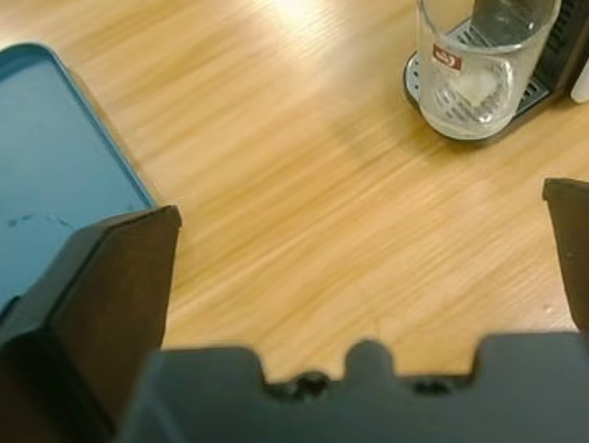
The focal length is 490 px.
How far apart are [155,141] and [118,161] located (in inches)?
1.13

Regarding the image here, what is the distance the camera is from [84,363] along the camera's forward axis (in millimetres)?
85

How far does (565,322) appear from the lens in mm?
270

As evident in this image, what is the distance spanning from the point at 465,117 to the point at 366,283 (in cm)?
12.0

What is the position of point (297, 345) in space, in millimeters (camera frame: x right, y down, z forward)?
(2, 76, 298)

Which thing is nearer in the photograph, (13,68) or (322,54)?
(322,54)

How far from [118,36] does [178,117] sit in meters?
0.100

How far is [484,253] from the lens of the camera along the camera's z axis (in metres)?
0.297

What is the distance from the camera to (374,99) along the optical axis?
1.180ft

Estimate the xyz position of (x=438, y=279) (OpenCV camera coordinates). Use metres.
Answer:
(0.090, 0.037, 0.296)

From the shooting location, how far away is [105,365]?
0.091 metres

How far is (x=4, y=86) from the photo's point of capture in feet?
1.385

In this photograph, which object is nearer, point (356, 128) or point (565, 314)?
point (565, 314)

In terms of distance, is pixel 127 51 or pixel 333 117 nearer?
pixel 333 117

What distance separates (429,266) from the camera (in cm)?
30.1

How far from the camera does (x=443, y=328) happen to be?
0.283m

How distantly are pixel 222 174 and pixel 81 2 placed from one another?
22.0cm
